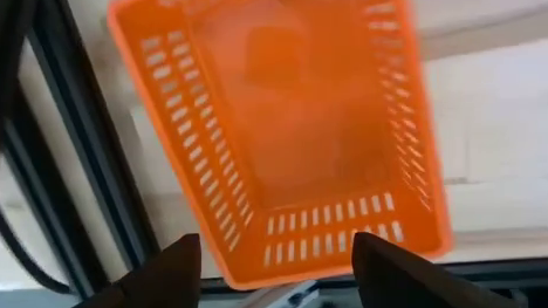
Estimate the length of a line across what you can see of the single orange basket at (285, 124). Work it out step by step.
Physical span ~ 11.9 cm
Edge pixels: (161, 141), (425, 91)
Apparent span = sqrt((425 - 161)**2 + (141 - 91)**2) = 269 px
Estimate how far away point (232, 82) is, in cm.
22.6
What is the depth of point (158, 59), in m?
0.19
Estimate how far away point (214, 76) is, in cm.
22.5
